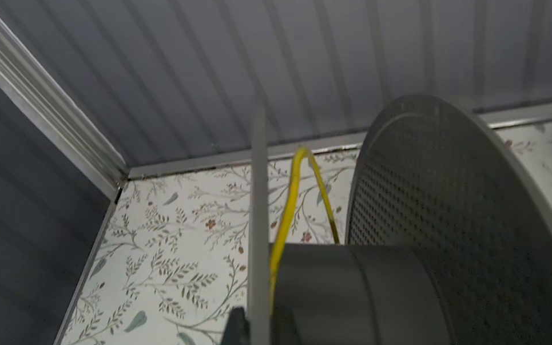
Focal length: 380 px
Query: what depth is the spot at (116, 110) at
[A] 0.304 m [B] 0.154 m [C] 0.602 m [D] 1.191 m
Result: C
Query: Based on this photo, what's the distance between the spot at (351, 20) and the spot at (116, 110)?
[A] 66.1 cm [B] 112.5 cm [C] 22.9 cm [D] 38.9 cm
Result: D
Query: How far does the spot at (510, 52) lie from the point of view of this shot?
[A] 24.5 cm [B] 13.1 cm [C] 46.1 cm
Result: C
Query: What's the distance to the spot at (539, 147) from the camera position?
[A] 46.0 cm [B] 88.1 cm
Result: A
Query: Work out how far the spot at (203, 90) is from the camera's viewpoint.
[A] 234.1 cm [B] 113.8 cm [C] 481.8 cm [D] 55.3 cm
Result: D
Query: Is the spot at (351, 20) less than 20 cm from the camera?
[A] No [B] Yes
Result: A
